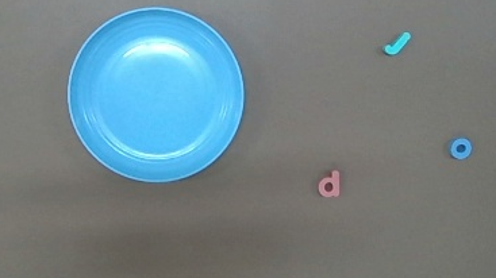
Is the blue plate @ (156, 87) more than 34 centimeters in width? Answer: no
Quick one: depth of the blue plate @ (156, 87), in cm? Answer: The depth is 60.6 centimeters.
